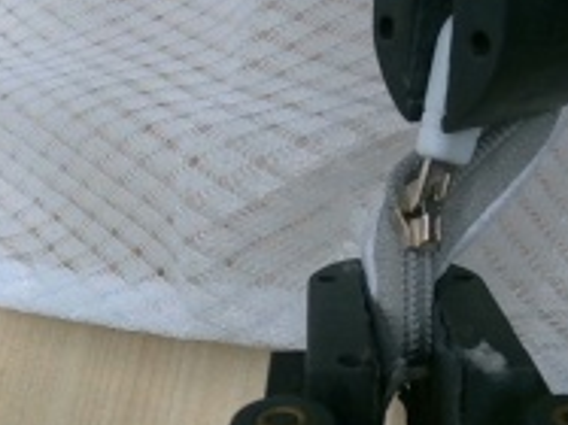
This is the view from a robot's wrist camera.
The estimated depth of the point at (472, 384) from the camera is 0.071 metres.
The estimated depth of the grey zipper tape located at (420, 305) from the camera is 0.087 metres.
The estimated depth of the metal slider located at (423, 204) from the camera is 0.083 metres.
